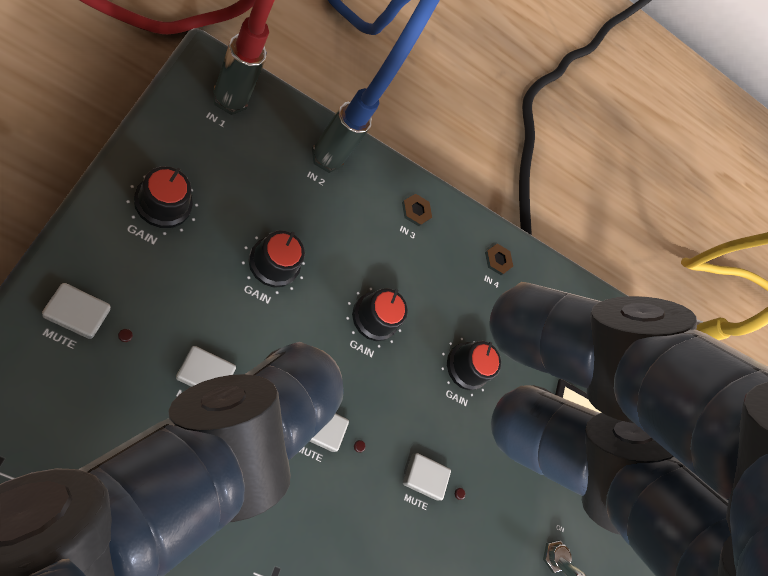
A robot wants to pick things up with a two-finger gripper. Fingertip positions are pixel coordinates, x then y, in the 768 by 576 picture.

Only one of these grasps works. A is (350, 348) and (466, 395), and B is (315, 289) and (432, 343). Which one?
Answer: B

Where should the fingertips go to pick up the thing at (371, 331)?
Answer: [[347, 272], [404, 360]]

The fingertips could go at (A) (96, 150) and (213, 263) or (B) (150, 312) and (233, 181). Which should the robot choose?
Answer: A

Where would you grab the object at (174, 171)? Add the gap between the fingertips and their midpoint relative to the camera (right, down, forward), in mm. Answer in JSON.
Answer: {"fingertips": [[102, 185], [220, 219]], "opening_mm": 40, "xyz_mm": [-77, -30, 214]}

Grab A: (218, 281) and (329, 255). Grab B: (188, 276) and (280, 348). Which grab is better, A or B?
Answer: A

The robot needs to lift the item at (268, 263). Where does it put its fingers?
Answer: [[229, 229], [317, 296]]

